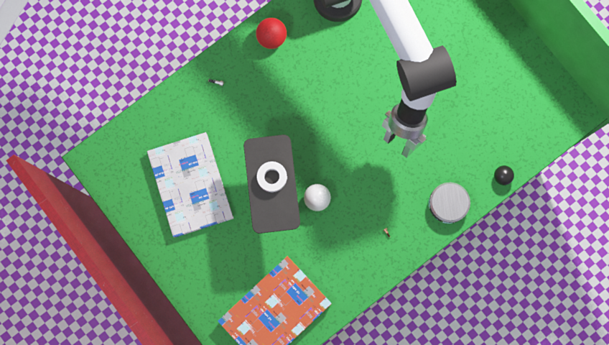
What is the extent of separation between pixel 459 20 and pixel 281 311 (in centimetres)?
74.6

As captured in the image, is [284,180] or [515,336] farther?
[515,336]

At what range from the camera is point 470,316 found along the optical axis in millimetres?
2816

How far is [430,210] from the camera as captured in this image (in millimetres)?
2101

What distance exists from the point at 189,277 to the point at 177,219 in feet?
0.41

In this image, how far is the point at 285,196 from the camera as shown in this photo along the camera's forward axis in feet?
6.53

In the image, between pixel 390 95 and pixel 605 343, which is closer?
pixel 390 95

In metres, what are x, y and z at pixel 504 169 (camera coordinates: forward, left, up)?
(2.083, -0.423, 0.007)

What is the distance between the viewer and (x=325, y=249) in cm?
210.0

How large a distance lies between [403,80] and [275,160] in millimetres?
322

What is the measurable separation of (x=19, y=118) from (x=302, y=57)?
1123 mm

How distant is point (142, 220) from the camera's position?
6.923ft

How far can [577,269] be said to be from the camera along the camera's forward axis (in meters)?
2.83

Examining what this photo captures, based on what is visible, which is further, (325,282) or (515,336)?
(515,336)

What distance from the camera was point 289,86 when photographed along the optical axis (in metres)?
2.15

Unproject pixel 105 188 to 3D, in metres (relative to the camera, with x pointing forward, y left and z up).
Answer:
(2.120, 0.428, -0.035)

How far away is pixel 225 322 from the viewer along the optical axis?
6.721 feet

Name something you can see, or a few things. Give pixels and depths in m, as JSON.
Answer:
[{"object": "ball", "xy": [271, 33], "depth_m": 2.101}]
